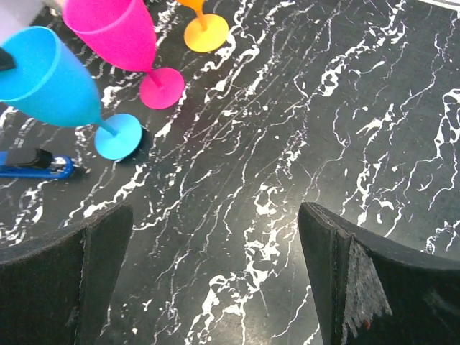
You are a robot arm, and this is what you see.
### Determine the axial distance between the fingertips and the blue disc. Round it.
about 22 cm

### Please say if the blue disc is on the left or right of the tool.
left

